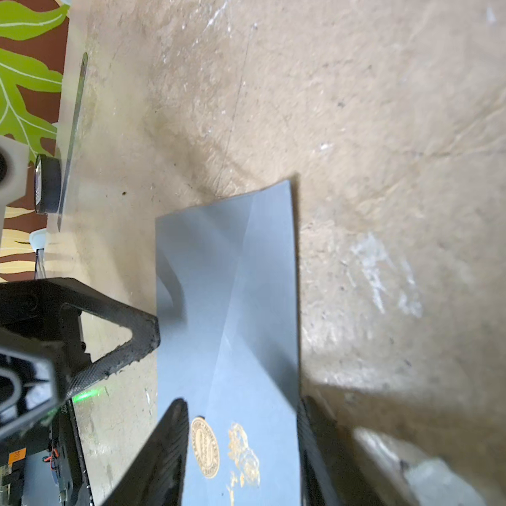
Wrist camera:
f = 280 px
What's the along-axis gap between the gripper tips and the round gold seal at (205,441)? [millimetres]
The round gold seal at (205,441) is 25 mm ahead.

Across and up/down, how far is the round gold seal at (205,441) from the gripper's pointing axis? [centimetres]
The sideways and vertical offset from the gripper's axis to the round gold seal at (205,441) is 1.9 cm left and 5.5 cm down.

